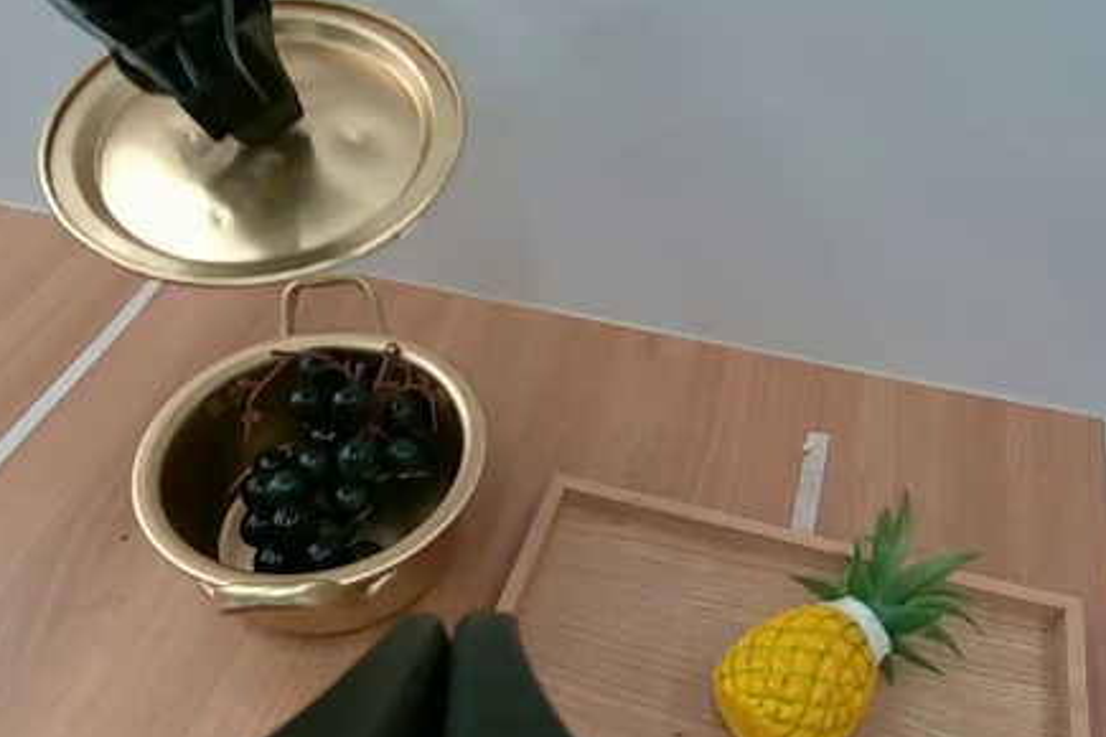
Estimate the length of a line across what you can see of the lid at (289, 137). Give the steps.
True size ≈ 16.9 cm
Opposite edges: (59, 215), (457, 82)
Apparent size = √((457 - 59)² + (215 - 82)²) = 420 px
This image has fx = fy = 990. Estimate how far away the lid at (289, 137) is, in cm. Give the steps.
Distance from the camera = focal length × true size / apparent size = 990 × 16.9 / 420 = 39.8 cm
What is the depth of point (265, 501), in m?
0.479
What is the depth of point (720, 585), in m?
0.484
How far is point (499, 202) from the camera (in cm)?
59.3
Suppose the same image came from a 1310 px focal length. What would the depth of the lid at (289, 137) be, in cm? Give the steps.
Distance from the camera = focal length × true size / apparent size = 1310 × 16.9 / 420 = 52.7 cm
